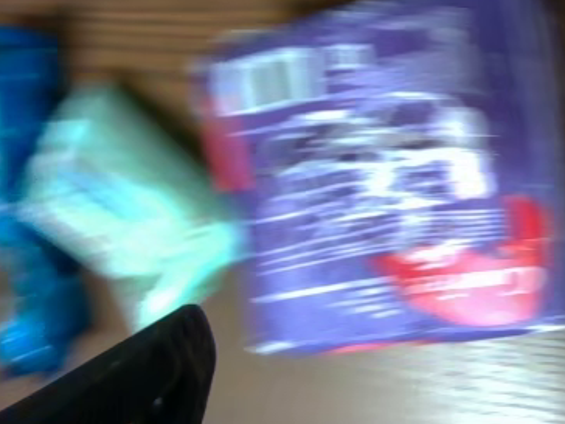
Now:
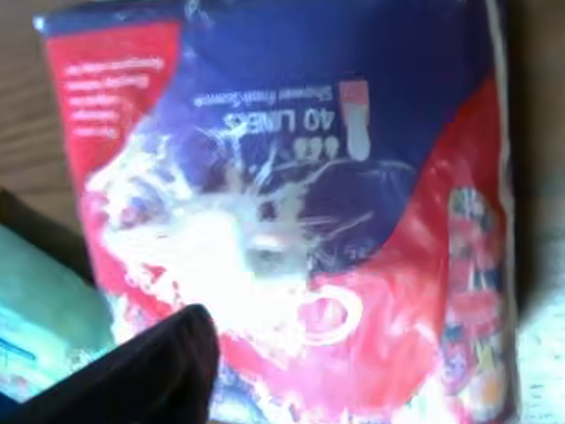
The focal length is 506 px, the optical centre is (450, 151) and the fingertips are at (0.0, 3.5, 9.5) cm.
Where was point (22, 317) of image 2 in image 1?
[129, 180]
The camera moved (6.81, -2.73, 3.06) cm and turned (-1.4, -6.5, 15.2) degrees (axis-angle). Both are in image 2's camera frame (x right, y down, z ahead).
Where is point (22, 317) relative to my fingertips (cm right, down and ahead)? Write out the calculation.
Same point in image 1: (129, 180)
Lens distortion: small
Corrected for the turn = (129, 180) rotated by (1.4, 6.5, -15.2) degrees = (220, 237)
Disparity in x = 220 - 22 = 198 px
Pixels from centre = 220 - 450 = -230 px
Depth = (focal length · move right - pixels from centre · move ahead) / disparity = (506 · 6.81 - (-230) · 3.06) / 198 = (3445.86 - (-703.8)) / 198 = 4149.66 / 198 = 21.0 cm
Right of the camera ≈ -18.0 cm
Down from the camera ≈ 7.0 cm
Offset = (right, down, depth) - fingertips = (-18.0, 7.0, 21.0) - (0.0, 3.5, 9.5) = (-18.0, 3.5, 11.5) cm
If I closed now, would that point be between the fingertips? no
